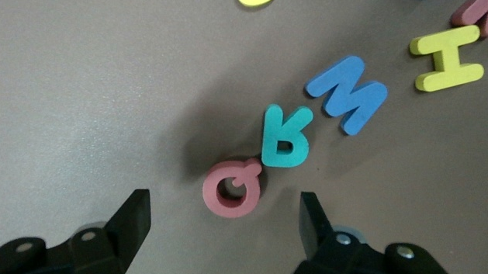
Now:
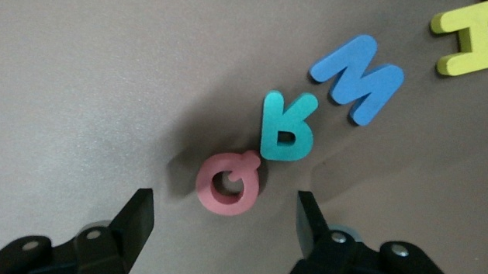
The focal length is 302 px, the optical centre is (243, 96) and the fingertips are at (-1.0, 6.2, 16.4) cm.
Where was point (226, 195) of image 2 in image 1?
[230, 199]
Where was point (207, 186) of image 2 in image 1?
[213, 191]
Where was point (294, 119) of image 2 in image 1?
[292, 130]
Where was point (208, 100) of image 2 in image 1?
[213, 112]
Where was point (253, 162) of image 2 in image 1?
[255, 169]
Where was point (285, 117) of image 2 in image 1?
[284, 128]
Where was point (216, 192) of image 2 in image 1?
[220, 197]
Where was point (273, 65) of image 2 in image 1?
[273, 82]
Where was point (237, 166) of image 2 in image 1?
[240, 173]
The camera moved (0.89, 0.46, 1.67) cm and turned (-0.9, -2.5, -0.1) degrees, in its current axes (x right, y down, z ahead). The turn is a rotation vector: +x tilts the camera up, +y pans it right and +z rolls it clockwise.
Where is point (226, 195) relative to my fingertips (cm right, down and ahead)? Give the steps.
Match in image 1: (230, 199)
Lens distortion: small
Without the rotation = (230, 199) rotated by (0.9, 2.5, 0.1) degrees = (243, 194)
Parallax in x = 243 − 226 = 17 px
Pixels from centre = 243 − 243 = 0 px
Depth = (focal length × move right − pixels from centre × move ahead) ÷ parallax = (302 × 0.89 − 0 × 1.67) ÷ 17 = (268.78 − 0) ÷ 17 = 268.78 ÷ 17 = 15.8 cm
Right of the camera = (x − centre x) × depth ÷ focal length = (226 − 243) × 15.8 ÷ 302 = -0.9 cm
Down from the camera = (y − centre y) × depth ÷ focal length = (195 − 96) × 15.8 ÷ 302 = 5.2 cm
Offset = (right, down, depth) − fingertips = (-0.9, 5.2, 15.8) − (-1.0, 6.2, 16.4) = (0.1, -1.0, -0.6) cm
If I closed now, would that point be between the fingertips? maybe
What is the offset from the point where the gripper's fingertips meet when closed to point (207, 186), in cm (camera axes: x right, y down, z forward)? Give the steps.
Match in image 1: (213, 191)
Lens distortion: small
Without the rotation = (213, 191) rotated by (0.9, 2.5, 0.1) degrees = (226, 185)
Parallax in x = 226 − 207 = 19 px
Pixels from centre = 226 − 243 = -17 px
Depth = (focal length × move right − pixels from centre × move ahead) ÷ parallax = (302 × 0.89 − (-17) × 1.67) ÷ 19 = (268.78 − (-28.39)) ÷ 19 = 297.17 ÷ 19 = 15.6 cm
Right of the camera = (x − centre x) × depth ÷ focal length = (207 − 243) × 15.6 ÷ 302 = -1.9 cm
Down from the camera = (y − centre y) × depth ÷ focal length = (186 − 96) × 15.6 ÷ 302 = 4.6 cm
Offset = (right, down, depth) − fingertips = (-1.9, 4.6, 15.6) − (-1.0, 6.2, 16.4) = (-0.9, -1.6, -0.8) cm
If I closed now, would that point be between the fingertips? maybe
